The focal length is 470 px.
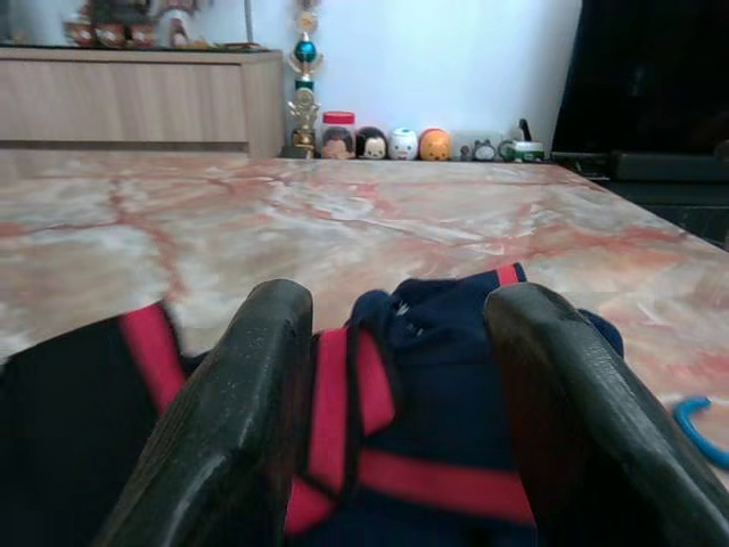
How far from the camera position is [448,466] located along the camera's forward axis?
0.576ft

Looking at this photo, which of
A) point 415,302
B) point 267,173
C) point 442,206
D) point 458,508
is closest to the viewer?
point 458,508

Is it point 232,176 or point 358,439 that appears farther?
point 232,176

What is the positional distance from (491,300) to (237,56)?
942mm

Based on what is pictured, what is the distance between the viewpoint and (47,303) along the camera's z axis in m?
0.364

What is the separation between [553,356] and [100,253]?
0.482m

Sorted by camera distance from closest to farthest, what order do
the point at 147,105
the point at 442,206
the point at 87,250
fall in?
1. the point at 87,250
2. the point at 442,206
3. the point at 147,105

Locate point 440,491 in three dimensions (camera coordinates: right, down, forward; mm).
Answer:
(26, 82, 173)

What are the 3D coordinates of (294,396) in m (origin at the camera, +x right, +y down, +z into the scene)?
(-0.012, 0.020, 0.074)

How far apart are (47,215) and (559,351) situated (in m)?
0.635

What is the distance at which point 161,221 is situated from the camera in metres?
0.537

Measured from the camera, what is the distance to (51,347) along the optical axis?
177mm

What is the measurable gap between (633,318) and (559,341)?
0.343m

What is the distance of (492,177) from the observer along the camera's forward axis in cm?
75.9

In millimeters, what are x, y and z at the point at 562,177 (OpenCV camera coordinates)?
(327, -165, 785)

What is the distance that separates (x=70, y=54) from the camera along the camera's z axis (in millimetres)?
875

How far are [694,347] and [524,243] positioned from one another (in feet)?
0.667

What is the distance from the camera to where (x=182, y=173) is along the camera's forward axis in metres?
0.725

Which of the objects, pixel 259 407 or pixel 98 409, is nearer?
pixel 259 407

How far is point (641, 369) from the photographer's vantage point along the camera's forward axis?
30.3 cm

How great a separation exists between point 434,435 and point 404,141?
1.372 metres

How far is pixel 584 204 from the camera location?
0.646 meters

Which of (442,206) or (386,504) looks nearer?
(386,504)
